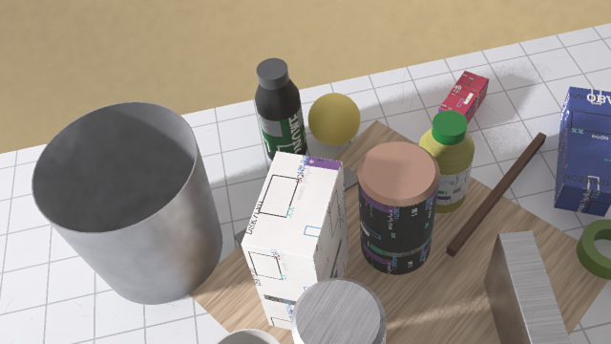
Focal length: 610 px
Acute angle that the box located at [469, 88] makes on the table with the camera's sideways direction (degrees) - 57°
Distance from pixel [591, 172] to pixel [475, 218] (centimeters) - 11 centimetres
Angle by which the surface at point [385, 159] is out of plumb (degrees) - 90°
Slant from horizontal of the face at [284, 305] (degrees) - 90°
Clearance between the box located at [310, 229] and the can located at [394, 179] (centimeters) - 1 centimetre
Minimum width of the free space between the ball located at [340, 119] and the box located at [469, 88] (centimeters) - 8 centimetres
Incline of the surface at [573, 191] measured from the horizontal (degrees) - 88°
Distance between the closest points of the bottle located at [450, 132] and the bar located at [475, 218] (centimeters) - 2 centimetres
